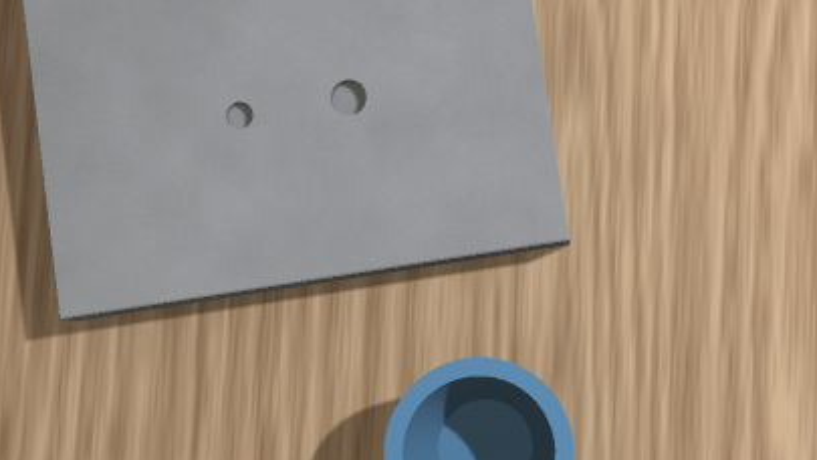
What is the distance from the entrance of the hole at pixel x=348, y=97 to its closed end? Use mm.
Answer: approx. 5 millimetres
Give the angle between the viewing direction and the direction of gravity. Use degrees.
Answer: approx. 7°
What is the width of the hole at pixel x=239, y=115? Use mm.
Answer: approx. 7 millimetres
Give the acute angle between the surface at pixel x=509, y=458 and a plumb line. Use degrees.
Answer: approx. 90°
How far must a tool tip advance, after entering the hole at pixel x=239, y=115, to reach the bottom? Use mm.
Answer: approx. 4 millimetres
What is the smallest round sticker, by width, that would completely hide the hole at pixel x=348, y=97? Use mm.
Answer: approx. 10 millimetres
